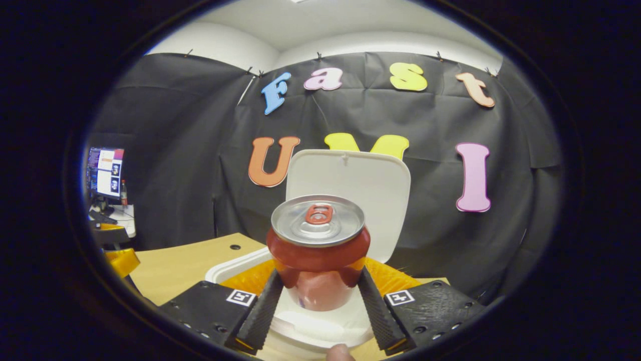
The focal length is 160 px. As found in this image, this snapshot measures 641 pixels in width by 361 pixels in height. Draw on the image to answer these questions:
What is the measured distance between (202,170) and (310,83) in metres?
0.925

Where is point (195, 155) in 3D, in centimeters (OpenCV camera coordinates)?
(-82.6, -21.9, 77.4)

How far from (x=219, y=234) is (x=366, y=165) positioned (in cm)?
116.3

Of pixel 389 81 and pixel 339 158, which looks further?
pixel 389 81

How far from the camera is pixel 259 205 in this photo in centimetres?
80.4

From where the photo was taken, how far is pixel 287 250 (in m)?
0.079

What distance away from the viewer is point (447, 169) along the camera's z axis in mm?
459

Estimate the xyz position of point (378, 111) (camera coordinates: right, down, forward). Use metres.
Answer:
(0.250, -0.374, 0.603)

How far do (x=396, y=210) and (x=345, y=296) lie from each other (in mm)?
144

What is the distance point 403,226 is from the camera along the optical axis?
1.709 feet

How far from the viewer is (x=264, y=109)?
873mm

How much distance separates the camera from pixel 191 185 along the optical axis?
0.767 m

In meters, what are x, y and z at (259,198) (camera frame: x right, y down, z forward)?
(-0.341, 0.079, 0.808)

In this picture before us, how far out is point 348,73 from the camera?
682 mm

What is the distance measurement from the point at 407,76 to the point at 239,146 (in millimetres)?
1067

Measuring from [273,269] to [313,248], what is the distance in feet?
0.205

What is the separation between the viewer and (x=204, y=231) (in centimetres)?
84.7

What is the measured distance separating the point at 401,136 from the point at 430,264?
1.979 ft

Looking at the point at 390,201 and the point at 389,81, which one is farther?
the point at 389,81

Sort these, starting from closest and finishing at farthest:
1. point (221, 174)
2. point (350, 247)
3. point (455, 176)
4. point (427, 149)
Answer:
point (350, 247)
point (455, 176)
point (427, 149)
point (221, 174)

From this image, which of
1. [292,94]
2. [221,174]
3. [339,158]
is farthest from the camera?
[221,174]

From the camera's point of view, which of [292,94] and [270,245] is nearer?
[270,245]

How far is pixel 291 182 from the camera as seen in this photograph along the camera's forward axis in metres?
0.265
